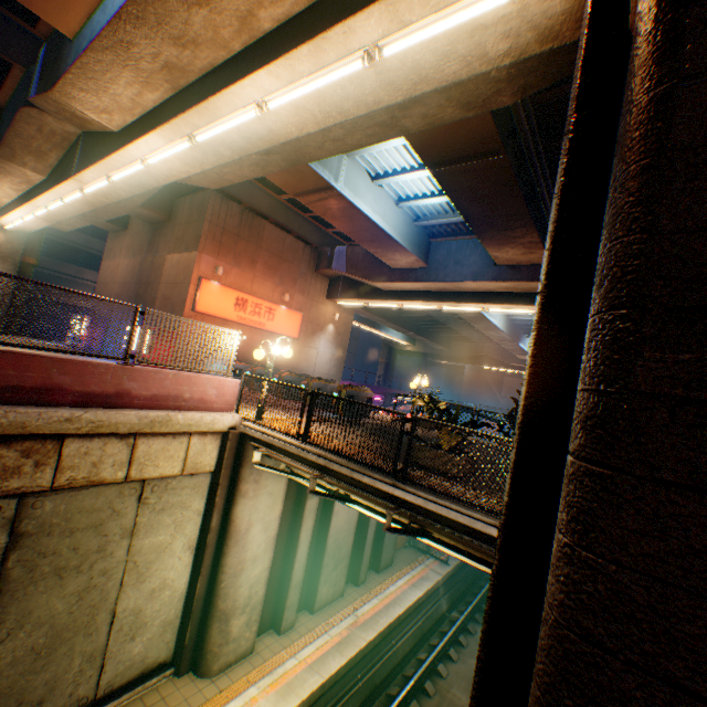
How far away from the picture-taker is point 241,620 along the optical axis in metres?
9.11

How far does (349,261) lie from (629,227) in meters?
19.5

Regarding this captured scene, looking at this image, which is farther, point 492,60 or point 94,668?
point 94,668

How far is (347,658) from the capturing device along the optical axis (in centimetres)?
998

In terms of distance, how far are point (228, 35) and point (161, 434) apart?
761 cm

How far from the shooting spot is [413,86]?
17.9ft

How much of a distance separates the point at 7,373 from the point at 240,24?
22.4 ft

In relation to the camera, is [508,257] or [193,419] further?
[508,257]

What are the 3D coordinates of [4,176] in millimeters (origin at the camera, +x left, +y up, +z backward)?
(14096, 7171, -14297)

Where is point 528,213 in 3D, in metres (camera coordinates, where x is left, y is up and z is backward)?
(-5.50, 4.39, -11.11)

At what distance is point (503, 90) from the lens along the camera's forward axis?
5.94 meters

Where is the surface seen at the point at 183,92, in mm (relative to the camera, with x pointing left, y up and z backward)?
(3540, 5453, -7379)

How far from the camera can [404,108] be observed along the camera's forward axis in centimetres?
675

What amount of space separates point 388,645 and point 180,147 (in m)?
15.7

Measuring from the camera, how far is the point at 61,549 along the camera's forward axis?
654 cm

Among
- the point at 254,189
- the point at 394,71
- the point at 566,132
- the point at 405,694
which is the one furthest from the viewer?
the point at 254,189

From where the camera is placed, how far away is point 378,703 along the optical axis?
33.4 feet

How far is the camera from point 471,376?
189ft

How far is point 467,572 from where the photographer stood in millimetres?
17828

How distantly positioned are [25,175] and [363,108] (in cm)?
1524

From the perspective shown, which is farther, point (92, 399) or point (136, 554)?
point (136, 554)

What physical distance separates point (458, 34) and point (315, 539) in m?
12.8

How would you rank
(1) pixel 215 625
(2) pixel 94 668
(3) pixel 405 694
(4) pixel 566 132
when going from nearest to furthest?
(4) pixel 566 132 → (2) pixel 94 668 → (1) pixel 215 625 → (3) pixel 405 694
